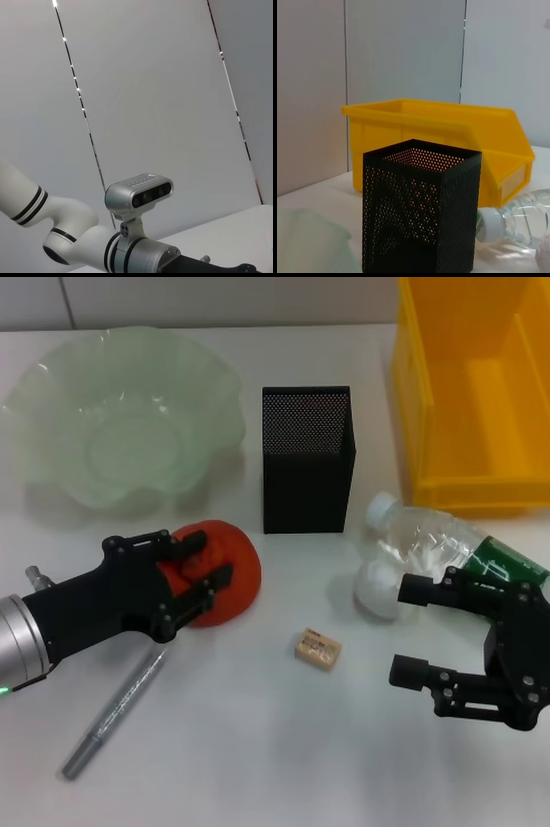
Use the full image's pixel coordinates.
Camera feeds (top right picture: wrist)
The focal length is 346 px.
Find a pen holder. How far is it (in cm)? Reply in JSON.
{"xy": [421, 211], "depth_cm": 24.4}
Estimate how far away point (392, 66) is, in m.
0.619
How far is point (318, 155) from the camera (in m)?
0.502
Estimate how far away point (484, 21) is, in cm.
80.8
